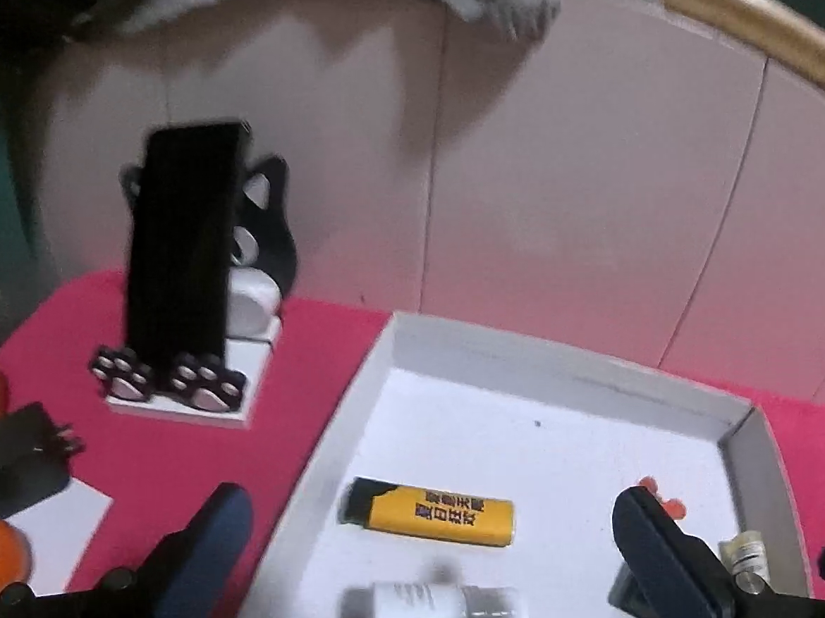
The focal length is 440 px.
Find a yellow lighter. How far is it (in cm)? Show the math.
Pixel: (376, 504)
Edge pixels: (346, 500), (512, 527)
Size in pixels = √((512 - 346)² + (527 - 500)²) = 168 px
True size ≈ 7.6 cm
Depth = focal length × true size / size in pixels = 440 × 7.6 / 168 = 19.9 cm
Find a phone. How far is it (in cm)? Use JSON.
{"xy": [192, 176], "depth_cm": 19.9}
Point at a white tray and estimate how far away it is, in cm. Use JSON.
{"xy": [447, 405], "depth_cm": 25.5}
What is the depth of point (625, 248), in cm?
25.5
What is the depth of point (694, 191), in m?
0.220
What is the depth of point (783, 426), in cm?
27.1
